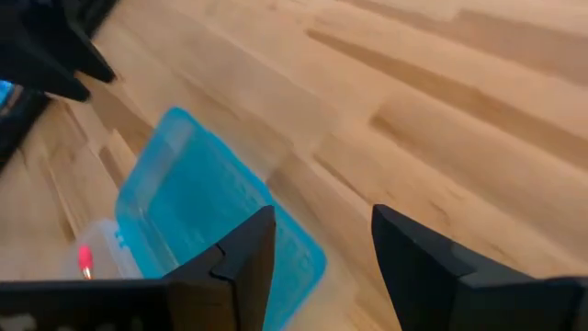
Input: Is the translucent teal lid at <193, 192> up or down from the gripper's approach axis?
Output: Down.
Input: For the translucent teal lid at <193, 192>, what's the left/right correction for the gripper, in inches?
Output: 4.7 inches left.
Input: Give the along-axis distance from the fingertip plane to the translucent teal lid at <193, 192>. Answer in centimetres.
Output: 17.5 centimetres.
